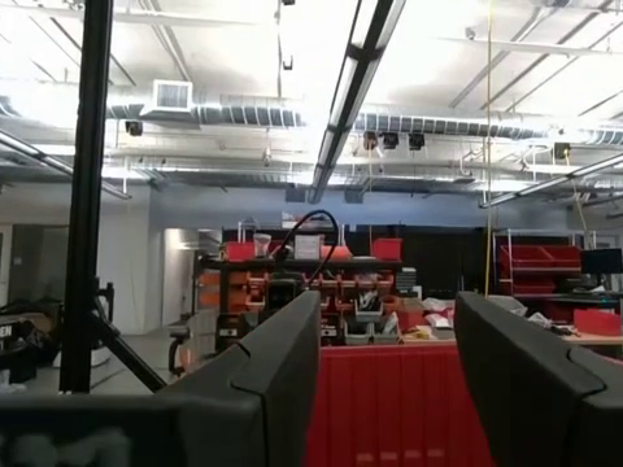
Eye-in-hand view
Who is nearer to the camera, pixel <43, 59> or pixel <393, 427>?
pixel <393, 427>
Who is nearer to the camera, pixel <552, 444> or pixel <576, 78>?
pixel <552, 444>
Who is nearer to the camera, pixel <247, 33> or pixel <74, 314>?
pixel <74, 314>
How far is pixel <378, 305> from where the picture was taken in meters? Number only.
2.32
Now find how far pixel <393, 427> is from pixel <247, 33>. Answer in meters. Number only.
3.52
